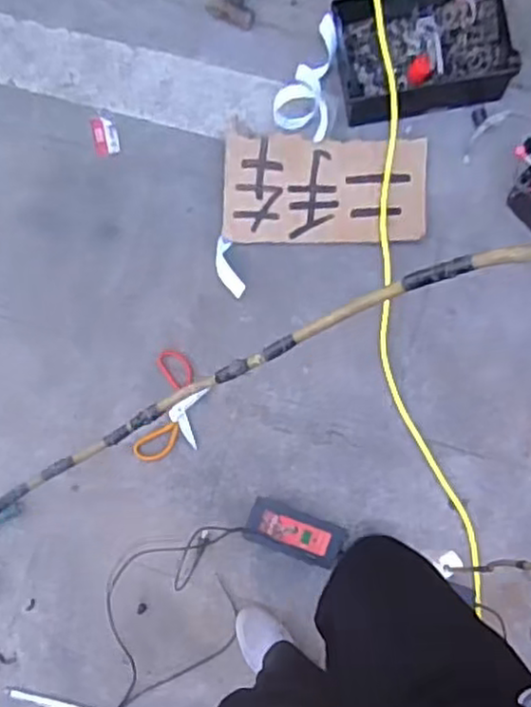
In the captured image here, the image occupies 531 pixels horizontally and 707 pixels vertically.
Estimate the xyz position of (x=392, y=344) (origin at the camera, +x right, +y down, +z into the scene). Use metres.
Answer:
(0.241, -0.001, 1.386)

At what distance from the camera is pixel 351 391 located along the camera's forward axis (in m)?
1.360

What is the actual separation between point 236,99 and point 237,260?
31.9cm

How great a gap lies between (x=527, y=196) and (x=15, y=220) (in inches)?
38.56

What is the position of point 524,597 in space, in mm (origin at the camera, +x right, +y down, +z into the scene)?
(483, 457, 1241)

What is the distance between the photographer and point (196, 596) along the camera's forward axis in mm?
1217

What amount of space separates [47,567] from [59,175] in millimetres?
780

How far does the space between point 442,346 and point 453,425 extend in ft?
0.498

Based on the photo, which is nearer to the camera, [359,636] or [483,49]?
[359,636]

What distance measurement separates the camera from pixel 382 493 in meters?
1.297

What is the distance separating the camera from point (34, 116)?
151.7 cm

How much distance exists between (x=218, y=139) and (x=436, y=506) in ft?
2.699

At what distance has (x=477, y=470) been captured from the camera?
4.323ft

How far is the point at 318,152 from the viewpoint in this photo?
1.485 m

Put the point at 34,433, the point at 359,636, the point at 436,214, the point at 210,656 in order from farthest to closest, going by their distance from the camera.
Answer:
1. the point at 436,214
2. the point at 34,433
3. the point at 210,656
4. the point at 359,636

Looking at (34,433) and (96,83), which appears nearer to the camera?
(34,433)

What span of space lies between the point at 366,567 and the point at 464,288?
0.835 meters

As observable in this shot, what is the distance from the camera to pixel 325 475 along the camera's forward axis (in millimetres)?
1308

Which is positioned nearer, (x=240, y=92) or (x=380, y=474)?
(x=380, y=474)

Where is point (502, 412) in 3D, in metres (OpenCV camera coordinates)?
(0.451, 0.127, 1.366)

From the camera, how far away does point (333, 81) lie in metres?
1.521

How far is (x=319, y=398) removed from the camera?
1359 millimetres

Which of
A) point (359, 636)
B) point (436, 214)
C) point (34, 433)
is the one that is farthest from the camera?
point (436, 214)
